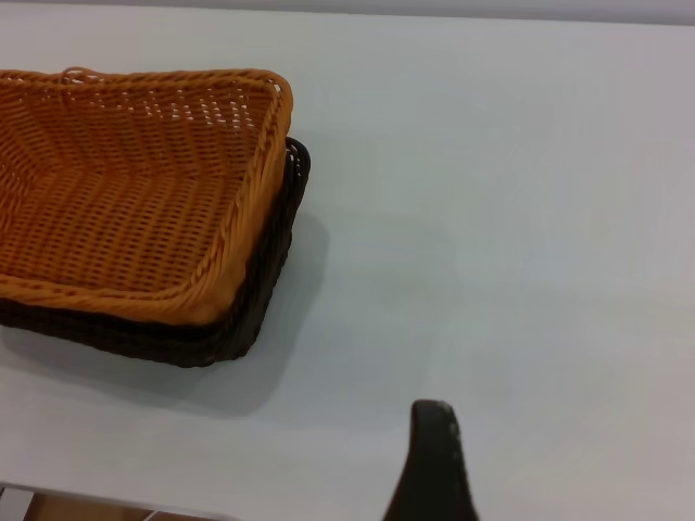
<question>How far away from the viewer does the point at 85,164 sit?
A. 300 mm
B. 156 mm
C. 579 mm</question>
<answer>C</answer>
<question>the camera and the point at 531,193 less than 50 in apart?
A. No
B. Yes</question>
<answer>B</answer>
